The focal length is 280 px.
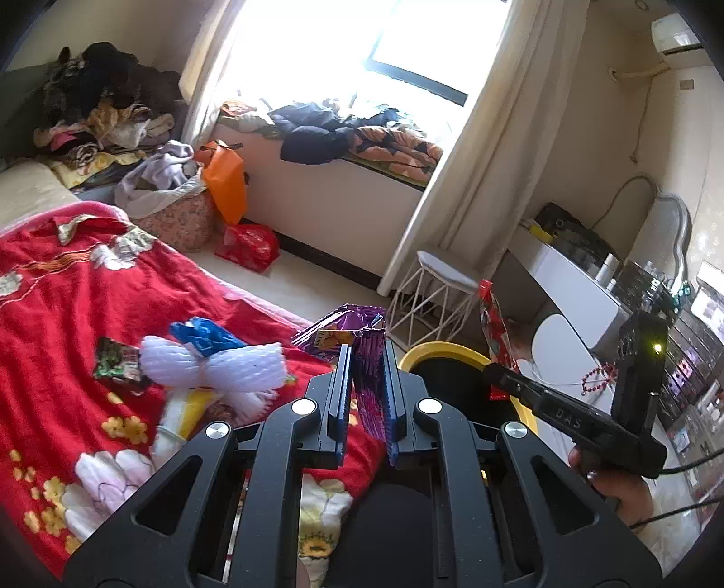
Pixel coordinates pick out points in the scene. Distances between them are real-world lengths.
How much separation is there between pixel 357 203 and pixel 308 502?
1.428 m

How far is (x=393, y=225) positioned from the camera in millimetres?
1476

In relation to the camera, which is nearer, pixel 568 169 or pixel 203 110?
pixel 568 169

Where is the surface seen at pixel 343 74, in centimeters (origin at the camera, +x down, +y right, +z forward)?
(-167.3, -14.6, 170.8)

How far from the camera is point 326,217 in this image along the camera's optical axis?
153.6cm

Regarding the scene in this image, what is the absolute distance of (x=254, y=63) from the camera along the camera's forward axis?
1444 millimetres

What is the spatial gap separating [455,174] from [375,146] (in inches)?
17.69

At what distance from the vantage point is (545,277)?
85.7cm

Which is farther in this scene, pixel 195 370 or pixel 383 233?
pixel 383 233

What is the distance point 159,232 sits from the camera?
1084 millimetres

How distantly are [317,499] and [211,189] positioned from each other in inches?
55.55

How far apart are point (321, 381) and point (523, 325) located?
140.6 cm

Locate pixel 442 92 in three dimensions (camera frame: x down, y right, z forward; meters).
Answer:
(-1.467, 0.607, 1.655)

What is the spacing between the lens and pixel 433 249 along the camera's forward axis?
127.8 centimetres

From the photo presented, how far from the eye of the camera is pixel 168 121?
115.2 centimetres

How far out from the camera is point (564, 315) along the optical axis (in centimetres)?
68.5

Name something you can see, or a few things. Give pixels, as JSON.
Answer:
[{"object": "purple wrapper", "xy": [362, 335]}]

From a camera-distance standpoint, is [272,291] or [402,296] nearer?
[272,291]
